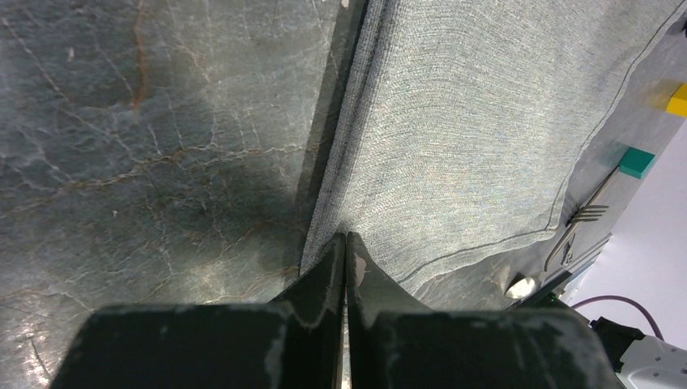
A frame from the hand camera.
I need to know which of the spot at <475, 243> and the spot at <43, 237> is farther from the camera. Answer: the spot at <475, 243>
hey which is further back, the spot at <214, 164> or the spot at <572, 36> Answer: the spot at <572, 36>
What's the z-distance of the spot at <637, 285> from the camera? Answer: 0.673 meters
